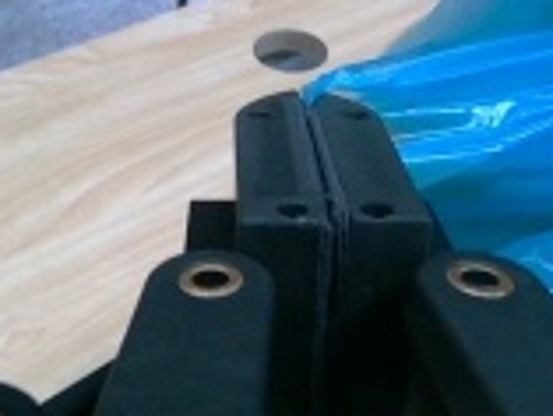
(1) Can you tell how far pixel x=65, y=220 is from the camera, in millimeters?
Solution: 390 mm
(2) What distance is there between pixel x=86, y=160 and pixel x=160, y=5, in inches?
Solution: 50.2 in
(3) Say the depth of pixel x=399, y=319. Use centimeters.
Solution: 8.4 cm
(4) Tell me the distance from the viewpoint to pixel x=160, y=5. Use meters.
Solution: 1.618 m
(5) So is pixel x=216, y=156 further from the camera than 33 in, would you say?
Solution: No
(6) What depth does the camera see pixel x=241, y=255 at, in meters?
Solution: 0.076 m
